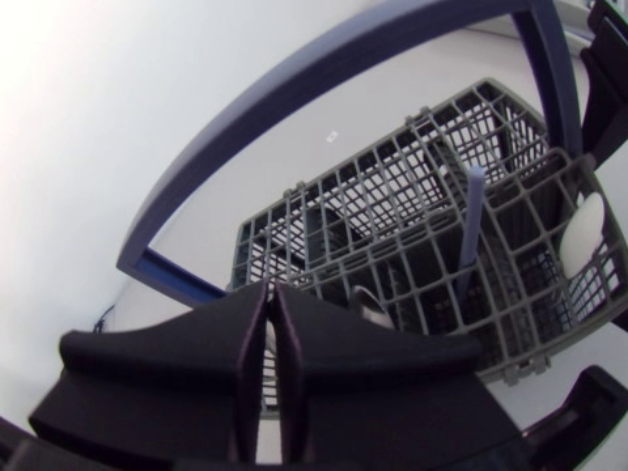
Which one is closer to the lens, the spot at (453, 68) or the spot at (220, 13), in this image?

The spot at (453, 68).

Which is the closer of the two, the spot at (50, 213) or the spot at (318, 241)?

The spot at (318, 241).

Please tell me the depth of the spot at (245, 302) as seen from the camera. [millimetres] No need to be exact.

76 millimeters.

Give me the range from the camera to the spot at (346, 93). [millimetres] No need to be exact.

444 millimeters.

Please report the distance between the lens and the spot at (261, 223). [millimetres] No need to be exact.

202 millimeters.

